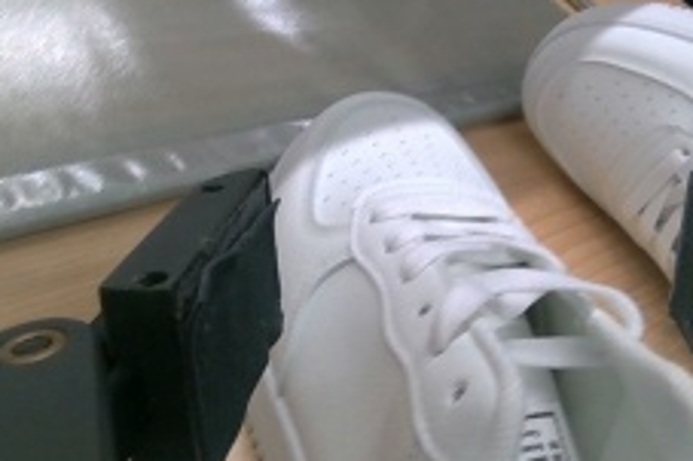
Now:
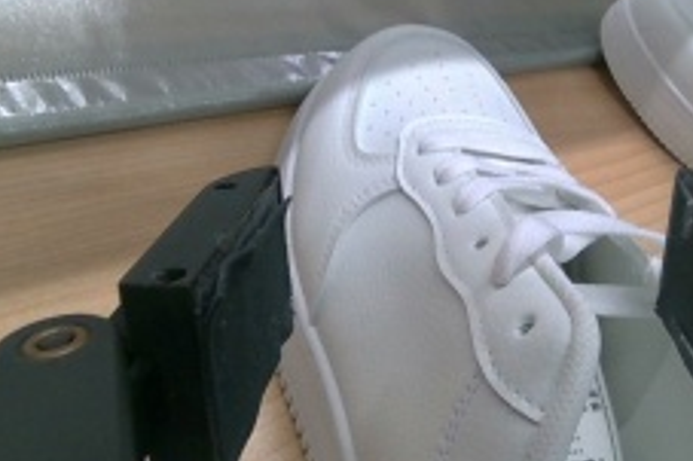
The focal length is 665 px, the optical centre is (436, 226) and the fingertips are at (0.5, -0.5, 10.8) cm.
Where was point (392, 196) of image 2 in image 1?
[346, 267]
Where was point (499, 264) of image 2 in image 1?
[435, 331]
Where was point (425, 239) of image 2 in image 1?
[375, 309]
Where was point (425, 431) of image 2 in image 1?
out of view
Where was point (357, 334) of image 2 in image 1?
[318, 404]
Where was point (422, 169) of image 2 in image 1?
[374, 238]
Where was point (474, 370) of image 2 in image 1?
[414, 439]
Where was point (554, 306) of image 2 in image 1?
[483, 372]
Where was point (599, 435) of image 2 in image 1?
out of view
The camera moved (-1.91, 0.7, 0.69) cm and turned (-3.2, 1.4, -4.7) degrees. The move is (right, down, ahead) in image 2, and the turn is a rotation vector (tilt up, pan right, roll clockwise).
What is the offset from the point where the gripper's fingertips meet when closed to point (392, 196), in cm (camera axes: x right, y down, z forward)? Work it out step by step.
Match in image 1: (346, 267)
Lens distortion: small
Without the rotation = (346, 267) rotated by (3.2, -1.4, 4.7) degrees = (328, 222)
Disparity in x = 328 - 392 = -64 px
Pixels from centre = 328 - 436 = -108 px
Depth = (focal length * move right - pixels from centre * move ahead) / disparity = (665 * (-1.91) - (-108) * 0.69) / (-64) = (-1270.15 - (-74.52)) / (-64) = -1195.63 / (-64) = 18.7 cm
Right of the camera = (x - centre x) * depth / focal length = (392 - 436) * 18.7 / 665 = -1.2 cm
Down from the camera = (y - centre y) * depth / focal length = (196 - 226) * 18.7 / 665 = -0.8 cm
From the fingertips = (right, down, depth) - fingertips = (-1.2, -0.8, 18.7) - (0.5, -0.5, 10.8) = (-1.7, -0.3, 7.9) cm
Between the fingers? no
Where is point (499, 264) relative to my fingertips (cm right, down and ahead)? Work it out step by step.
Match in image 1: (435, 331)
Lens distortion: small
Without the rotation = (435, 331) rotated by (3.2, -1.4, 4.7) degrees = (412, 292)
Disparity in x = 412 - 499 = -87 px
Pixels from centre = 412 - 436 = -24 px
Depth = (focal length * move right - pixels from centre * move ahead) / disparity = (665 * (-1.91) - (-24) * 0.69) / (-87) = (-1270.15 - (-16.56)) / (-87) = -1253.59 / (-87) = 14.4 cm
Right of the camera = (x - centre x) * depth / focal length = (499 - 436) * 14.4 / 665 = 1.4 cm
Down from the camera = (y - centre y) * depth / focal length = (264 - 226) * 14.4 / 665 = 0.8 cm
From the fingertips = (right, down, depth) - fingertips = (1.4, 0.8, 14.4) - (0.5, -0.5, 10.8) = (0.9, 1.3, 3.6) cm
Between the fingers? no
